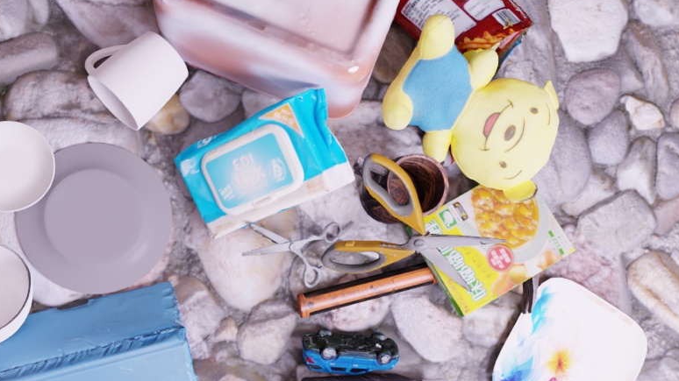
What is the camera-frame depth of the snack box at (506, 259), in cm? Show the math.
Opposite edges: (434, 277), (549, 210)
Real size parallel to the image plane ≈ 16.5 cm
Size in pixels = √((549 - 434)² + (277 - 210)²) = 133 px
Focal length ≈ 800 px
Depth = focal length × real size / size in pixels = 800 × 16.5 / 133 = 99.2 cm
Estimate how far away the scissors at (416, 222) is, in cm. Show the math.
Opposite edges: (362, 179), (503, 241)
Real size parallel to the image plane ≈ 17.6 cm
Size in pixels = √((503 - 362)² + (241 - 179)²) = 154 px
Depth = focal length × real size / size in pixels = 800 × 17.6 / 154 = 91.4 cm
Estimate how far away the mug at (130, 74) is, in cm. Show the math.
Opposite edges: (166, 40), (103, 104)
Real size parallel to the image plane ≈ 10.4 cm
Size in pixels = √((166 - 103)² + (104 - 40)²) = 90 px
Depth = focal length × real size / size in pixels = 800 × 10.4 / 90 = 92.4 cm
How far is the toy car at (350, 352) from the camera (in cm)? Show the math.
Opposite edges: (302, 350), (399, 355)
Real size parallel to the image plane ≈ 11.8 cm
Size in pixels = √((399 - 302)² + (355 - 350)²) = 97 px
Depth = focal length × real size / size in pixels = 800 × 11.8 / 97 = 97.3 cm
